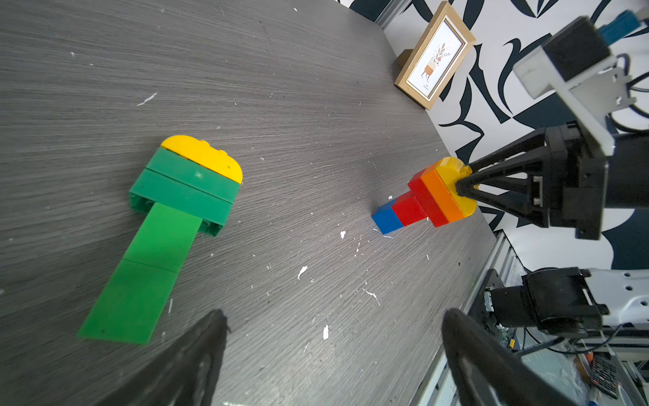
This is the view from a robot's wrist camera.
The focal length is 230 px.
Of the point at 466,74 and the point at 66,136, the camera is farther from the point at 466,74.
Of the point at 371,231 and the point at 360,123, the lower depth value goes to the point at 371,231.
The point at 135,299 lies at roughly 13.0 centimetres from the camera.
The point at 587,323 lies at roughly 32.5 centimetres from the camera.
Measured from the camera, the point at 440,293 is 36.9 centimetres away.
